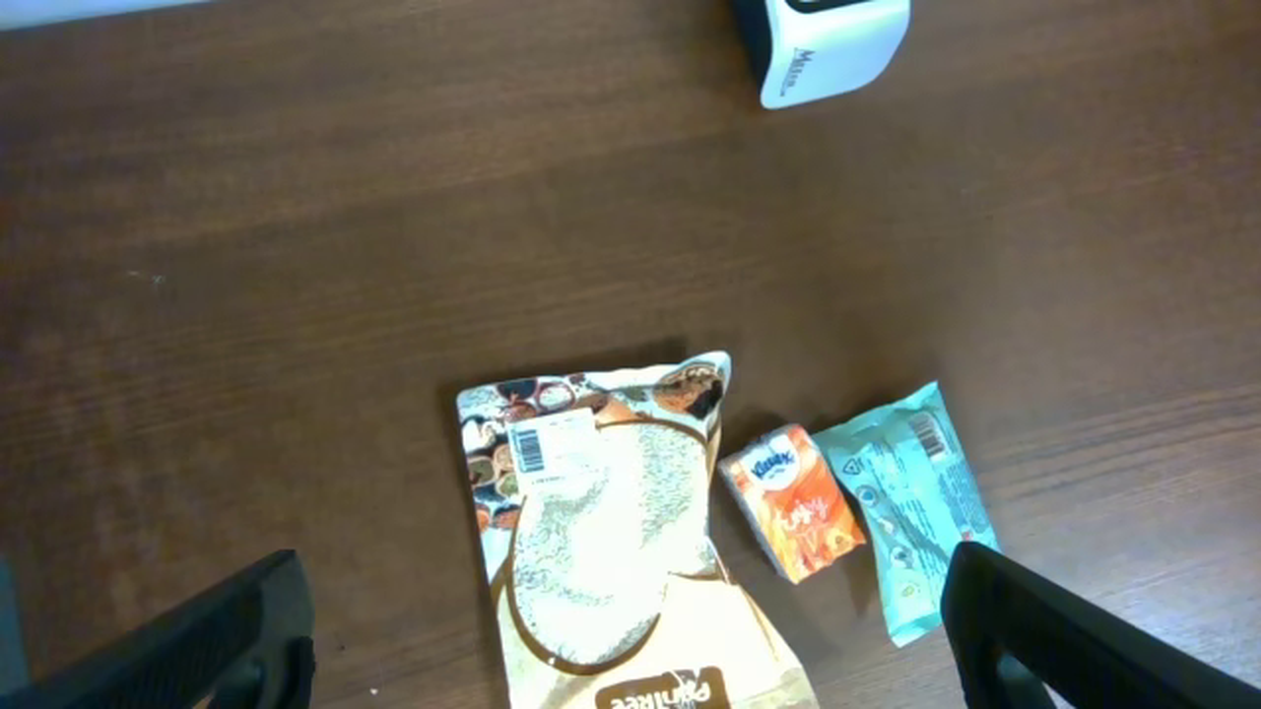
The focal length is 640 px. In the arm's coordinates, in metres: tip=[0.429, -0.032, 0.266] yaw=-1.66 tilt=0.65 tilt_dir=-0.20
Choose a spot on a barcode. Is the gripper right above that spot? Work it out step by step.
Barcode: at (927, 426)
Spot straight below the gripper: (584, 508)
Error right in the picture ≈ 0.192 m
Error up in the picture ≈ 0.047 m
Picture right, in the arm's axes = (cos(yaw), sin(yaw)) = (cos(-1.66), sin(-1.66)) = (-0.089, -0.996)
Picture up, in the arm's axes = (-sin(yaw), cos(yaw)) = (0.996, -0.089)
Move = error right × picture right + error up × picture up = 0.192 × (-0.089, -0.996) + 0.047 × (0.996, -0.089) = (0.030, -0.195) m
Goal = tip + move = (0.429, -0.032) + (0.030, -0.195) = (0.459, -0.227) m
Distance to move = √(0.030² + (-0.195)²) = 0.197 m
Lined up (within 0.02 m)? 0.197 ≥ 0.02, so no
